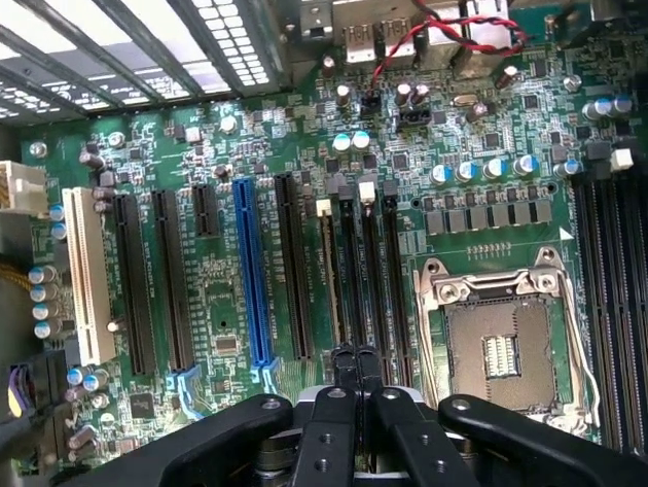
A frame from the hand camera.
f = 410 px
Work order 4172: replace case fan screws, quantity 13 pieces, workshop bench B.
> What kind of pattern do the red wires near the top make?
A twisted pattern
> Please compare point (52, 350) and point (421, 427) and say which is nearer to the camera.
point (421, 427)
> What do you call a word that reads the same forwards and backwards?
A palindrome
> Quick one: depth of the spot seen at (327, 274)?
19.9 cm
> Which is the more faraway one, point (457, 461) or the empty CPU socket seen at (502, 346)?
the empty CPU socket seen at (502, 346)
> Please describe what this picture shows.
A black gripper reaches over a green computer motherboard with expansion slots, memory slots and a processor socket, inside a metal case.
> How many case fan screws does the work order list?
The work order lists 13 pieces.
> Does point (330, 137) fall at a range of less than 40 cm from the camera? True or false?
true
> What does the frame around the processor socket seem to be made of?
It seems to be made of metal.
